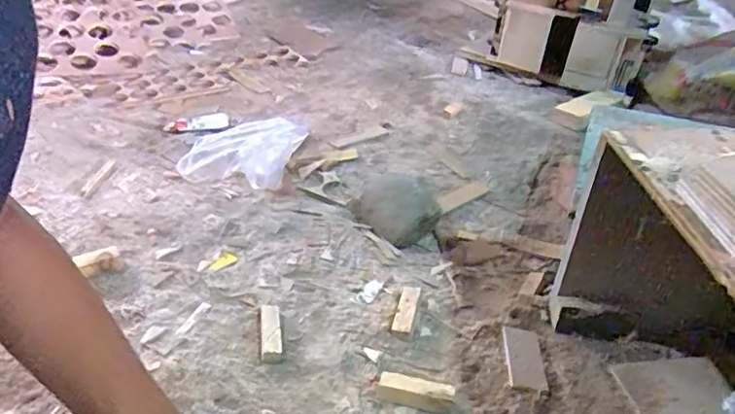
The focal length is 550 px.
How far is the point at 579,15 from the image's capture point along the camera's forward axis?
117.5cm

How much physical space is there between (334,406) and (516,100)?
814 mm

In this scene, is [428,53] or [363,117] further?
[428,53]

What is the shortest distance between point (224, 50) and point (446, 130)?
66.3cm

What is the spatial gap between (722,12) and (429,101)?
0.723m

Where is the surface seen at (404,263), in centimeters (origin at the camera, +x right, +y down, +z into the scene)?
(5.1, 7.7, 75.4)

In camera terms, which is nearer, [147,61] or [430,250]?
[430,250]

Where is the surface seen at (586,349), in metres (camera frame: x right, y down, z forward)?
(0.257, 0.167, 0.651)

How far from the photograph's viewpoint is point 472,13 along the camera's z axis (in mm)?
1527

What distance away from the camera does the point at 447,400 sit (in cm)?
54.9

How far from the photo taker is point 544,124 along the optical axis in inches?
42.78

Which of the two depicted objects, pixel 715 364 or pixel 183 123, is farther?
pixel 183 123

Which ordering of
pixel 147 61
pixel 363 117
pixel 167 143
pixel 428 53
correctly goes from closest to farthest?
pixel 167 143 → pixel 363 117 → pixel 147 61 → pixel 428 53

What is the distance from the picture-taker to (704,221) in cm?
40.4

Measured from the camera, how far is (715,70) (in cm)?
90.9

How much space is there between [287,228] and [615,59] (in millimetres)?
929

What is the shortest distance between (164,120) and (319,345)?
0.647 meters

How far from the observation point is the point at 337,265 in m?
0.748

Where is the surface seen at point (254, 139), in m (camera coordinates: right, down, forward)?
(-0.173, -0.103, 0.848)

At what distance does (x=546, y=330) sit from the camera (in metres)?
0.669

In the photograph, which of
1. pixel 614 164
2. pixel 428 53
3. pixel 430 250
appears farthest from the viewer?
pixel 428 53

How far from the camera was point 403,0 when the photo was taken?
1.937 metres

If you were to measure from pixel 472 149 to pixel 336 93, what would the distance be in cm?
31.9
